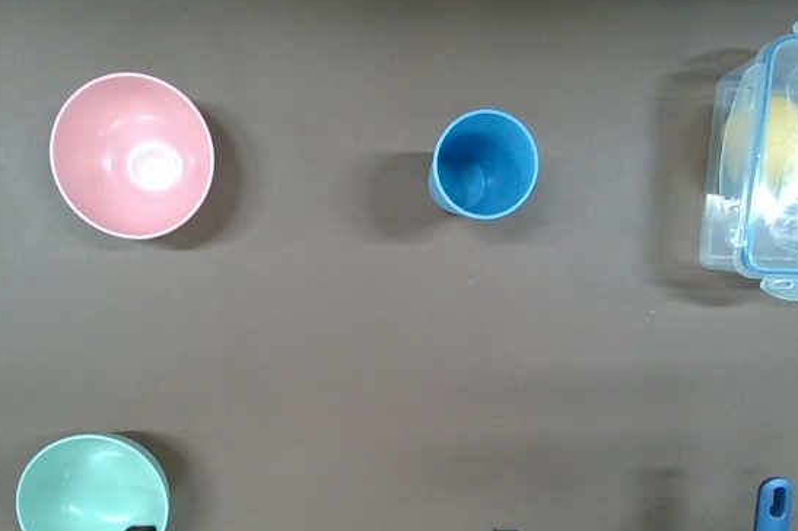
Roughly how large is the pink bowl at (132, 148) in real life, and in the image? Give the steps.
Physical span ≈ 13.4 cm
Edge pixels: (75, 211), (187, 100)
Span in the image = sqrt((187 - 75)^2 + (211 - 100)^2) = 158 px
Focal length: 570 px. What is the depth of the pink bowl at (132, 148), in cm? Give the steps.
Distance from the camera = focal length * physical span / span in the image = 570 * 13.4 / 158 = 48.3 cm
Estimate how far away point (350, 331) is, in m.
0.55
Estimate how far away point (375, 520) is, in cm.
57.9
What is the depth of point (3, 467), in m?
0.55
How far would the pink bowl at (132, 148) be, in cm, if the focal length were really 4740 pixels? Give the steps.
Distance from the camera = focal length * physical span / span in the image = 4740 * 13.4 / 158 = 402.0 cm
